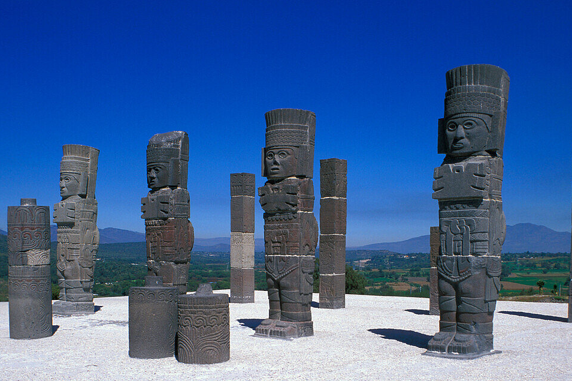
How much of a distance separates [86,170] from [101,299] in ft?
19.3

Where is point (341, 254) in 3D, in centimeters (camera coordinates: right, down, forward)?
(152, 175, 1528)

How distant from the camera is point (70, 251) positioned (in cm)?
1342

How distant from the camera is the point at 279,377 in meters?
6.84

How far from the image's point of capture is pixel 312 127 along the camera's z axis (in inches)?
407

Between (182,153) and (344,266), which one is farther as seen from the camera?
(344,266)

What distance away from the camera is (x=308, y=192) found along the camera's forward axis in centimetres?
1018

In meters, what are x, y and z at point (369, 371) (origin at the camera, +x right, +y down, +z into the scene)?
(1.07, 2.33, 7.15)

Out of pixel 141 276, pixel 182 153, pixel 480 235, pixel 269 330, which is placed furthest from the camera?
pixel 141 276

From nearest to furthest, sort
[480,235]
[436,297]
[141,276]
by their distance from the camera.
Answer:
[480,235] < [436,297] < [141,276]

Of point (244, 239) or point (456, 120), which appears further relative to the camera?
point (244, 239)

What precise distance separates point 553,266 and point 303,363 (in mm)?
45357

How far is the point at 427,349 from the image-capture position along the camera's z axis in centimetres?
849

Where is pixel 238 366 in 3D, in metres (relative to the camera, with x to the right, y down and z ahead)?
(-0.63, 2.34, 7.47)

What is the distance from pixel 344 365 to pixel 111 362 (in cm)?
323

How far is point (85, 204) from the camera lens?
1369 centimetres

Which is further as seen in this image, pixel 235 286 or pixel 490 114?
pixel 235 286

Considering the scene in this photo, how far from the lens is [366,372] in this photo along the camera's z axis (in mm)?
7113

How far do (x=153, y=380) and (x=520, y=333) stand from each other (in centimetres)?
736

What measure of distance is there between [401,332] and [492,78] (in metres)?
5.17

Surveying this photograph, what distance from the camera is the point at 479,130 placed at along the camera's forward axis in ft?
26.7

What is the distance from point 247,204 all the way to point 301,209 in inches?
272

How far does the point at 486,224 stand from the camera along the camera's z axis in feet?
26.4
